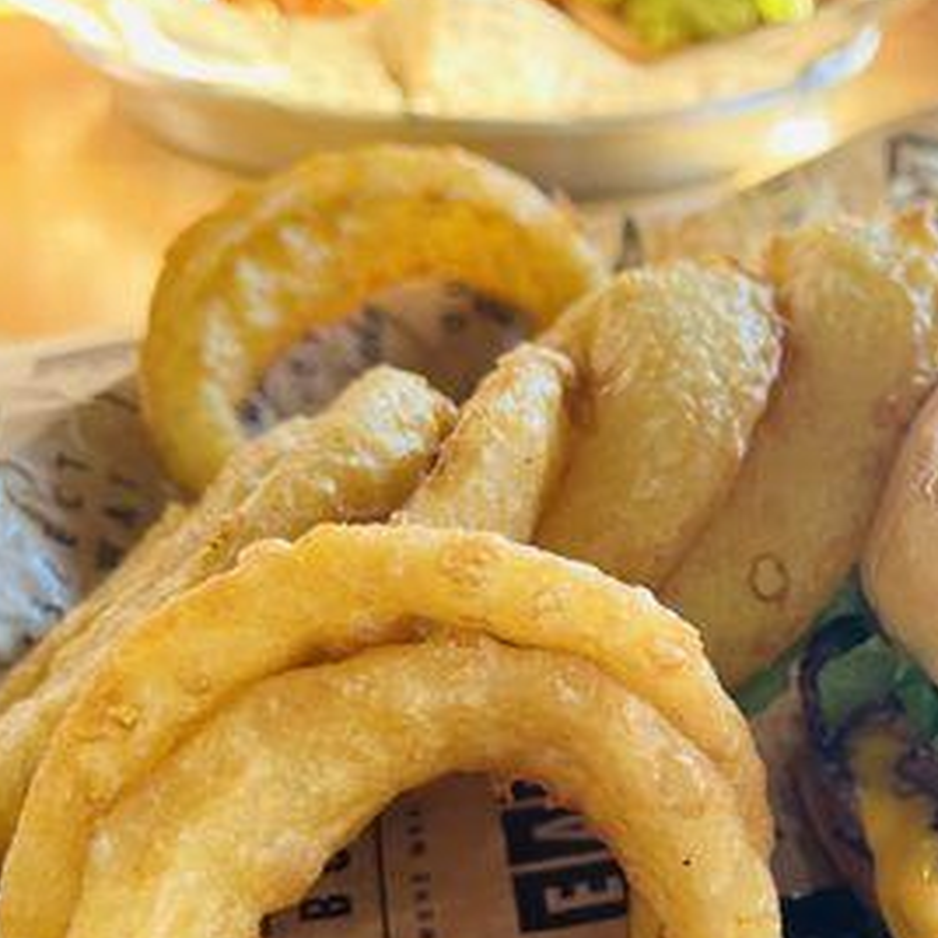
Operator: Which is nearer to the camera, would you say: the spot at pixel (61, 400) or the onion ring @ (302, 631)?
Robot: the onion ring @ (302, 631)
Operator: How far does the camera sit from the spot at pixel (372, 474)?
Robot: 32 cm
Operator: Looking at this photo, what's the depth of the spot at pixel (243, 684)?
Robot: 29 cm
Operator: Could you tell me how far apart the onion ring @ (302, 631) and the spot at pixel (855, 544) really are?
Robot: 9 cm
